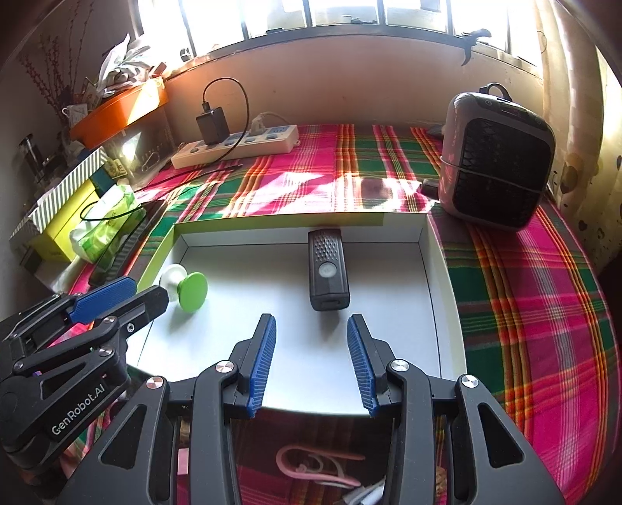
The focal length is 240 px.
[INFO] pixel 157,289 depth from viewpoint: 12.3 cm
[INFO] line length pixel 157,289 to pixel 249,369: 8.8 cm
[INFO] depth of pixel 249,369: 7.5 cm
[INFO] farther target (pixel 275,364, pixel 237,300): Pixel 237,300
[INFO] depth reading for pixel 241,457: 11.2 cm
